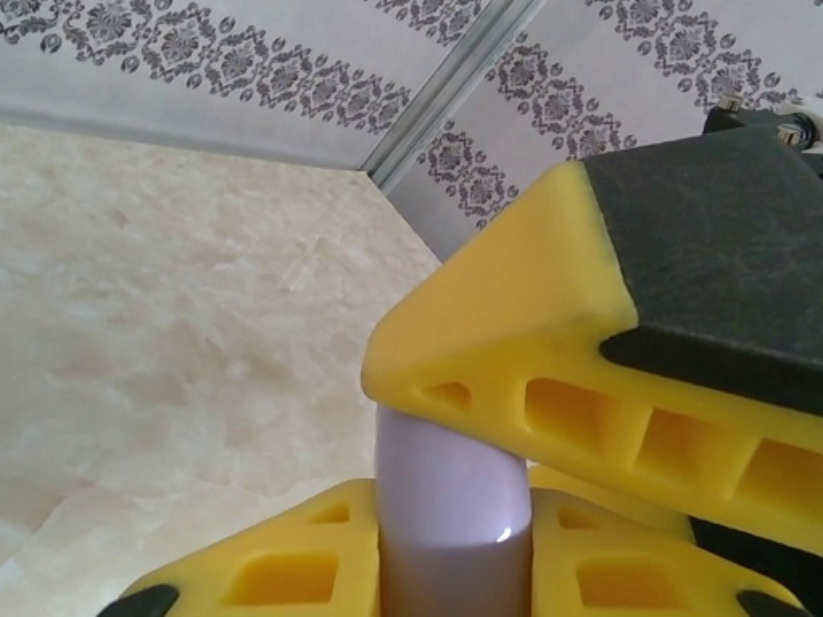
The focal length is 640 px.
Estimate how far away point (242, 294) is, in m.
0.442
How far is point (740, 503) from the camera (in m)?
0.068
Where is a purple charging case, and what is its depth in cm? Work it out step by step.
Pixel: (450, 463)
Edge pixels: (382, 538), (530, 538)
Size in pixels = 530 - 382 = 148 px
Physical size: about 1.8 cm
Depth = focal length * physical size / size in pixels = 640 * 1.8 / 148 = 7.8 cm
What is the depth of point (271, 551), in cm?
7.0
